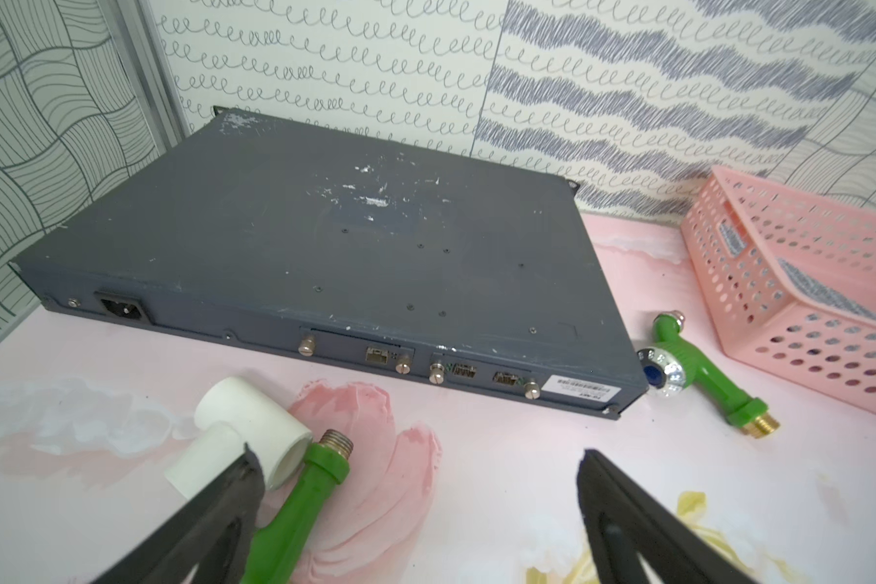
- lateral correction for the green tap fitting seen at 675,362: Right.
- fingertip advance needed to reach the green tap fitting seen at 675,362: 138 mm.
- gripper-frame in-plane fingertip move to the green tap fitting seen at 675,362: Right by 196 mm / down by 77 mm.
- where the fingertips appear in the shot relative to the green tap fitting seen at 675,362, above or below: Below.
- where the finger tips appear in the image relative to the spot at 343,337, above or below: Below.
